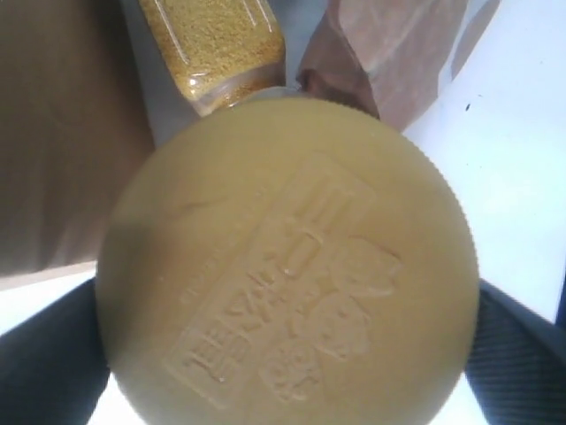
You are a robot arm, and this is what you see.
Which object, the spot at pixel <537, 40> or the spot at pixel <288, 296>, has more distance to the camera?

spot at pixel <537, 40>

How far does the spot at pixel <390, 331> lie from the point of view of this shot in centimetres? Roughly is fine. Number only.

8

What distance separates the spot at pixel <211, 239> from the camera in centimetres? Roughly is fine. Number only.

8

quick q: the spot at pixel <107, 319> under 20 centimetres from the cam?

Yes.

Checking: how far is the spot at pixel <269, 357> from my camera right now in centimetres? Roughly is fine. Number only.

8

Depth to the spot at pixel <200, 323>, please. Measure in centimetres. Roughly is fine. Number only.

8

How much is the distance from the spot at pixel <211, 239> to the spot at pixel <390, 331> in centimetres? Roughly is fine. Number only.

4

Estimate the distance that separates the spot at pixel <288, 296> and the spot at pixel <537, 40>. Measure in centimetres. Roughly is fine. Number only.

27

